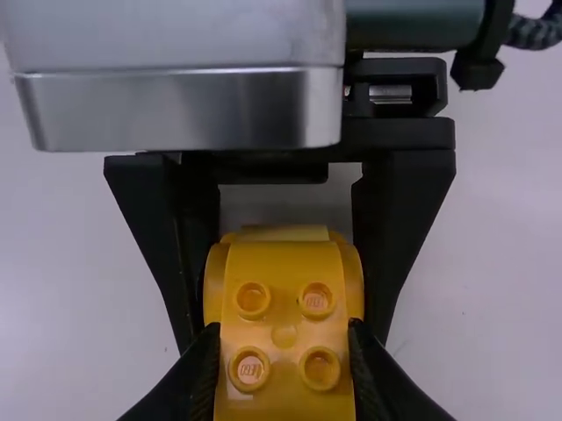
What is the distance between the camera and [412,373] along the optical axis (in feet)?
0.423

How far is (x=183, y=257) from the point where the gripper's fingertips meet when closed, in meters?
0.038

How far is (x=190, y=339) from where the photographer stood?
0.109m

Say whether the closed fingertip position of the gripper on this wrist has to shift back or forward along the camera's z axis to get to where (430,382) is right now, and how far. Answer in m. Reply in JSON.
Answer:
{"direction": "forward", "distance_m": 0.032}

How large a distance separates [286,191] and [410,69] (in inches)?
3.44

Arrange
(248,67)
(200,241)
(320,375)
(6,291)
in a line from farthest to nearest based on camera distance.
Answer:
(6,291), (200,241), (320,375), (248,67)

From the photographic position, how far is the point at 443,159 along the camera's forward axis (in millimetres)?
90

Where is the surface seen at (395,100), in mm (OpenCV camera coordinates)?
(33, -33, 99)

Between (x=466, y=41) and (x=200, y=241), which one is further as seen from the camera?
(x=200, y=241)

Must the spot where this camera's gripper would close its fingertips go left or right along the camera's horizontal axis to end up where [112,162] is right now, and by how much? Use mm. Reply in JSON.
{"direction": "left", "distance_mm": 46}

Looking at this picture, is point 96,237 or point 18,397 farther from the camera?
point 96,237

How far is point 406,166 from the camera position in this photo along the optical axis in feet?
0.297

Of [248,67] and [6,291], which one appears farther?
[6,291]

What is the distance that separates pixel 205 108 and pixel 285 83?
15mm

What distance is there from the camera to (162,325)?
0.455 ft

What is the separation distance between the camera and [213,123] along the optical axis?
0.208ft

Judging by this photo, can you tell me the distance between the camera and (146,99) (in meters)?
0.063

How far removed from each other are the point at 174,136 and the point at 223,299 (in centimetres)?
4.4

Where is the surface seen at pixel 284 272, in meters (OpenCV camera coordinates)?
(0.001, 0.016, 0.093)

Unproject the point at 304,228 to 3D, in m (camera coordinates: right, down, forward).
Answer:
(0.007, 0.005, 0.115)

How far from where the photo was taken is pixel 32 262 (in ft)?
0.501

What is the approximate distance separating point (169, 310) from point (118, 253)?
0.208ft

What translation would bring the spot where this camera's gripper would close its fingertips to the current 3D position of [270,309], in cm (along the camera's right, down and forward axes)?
(-0.4, -1.0, -0.6)

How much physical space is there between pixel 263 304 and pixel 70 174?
5.71 inches

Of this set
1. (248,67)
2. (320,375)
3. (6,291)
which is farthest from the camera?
(6,291)

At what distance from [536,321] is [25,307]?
0.689ft

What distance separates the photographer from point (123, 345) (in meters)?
0.135
